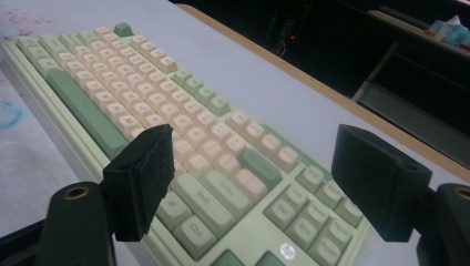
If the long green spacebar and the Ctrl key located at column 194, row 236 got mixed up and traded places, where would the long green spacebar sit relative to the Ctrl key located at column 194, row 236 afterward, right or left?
right
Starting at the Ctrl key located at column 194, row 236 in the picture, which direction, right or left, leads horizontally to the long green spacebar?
left
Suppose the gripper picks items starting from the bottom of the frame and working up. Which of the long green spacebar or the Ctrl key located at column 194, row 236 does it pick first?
the Ctrl key
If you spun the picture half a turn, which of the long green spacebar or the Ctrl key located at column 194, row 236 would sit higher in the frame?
the Ctrl key
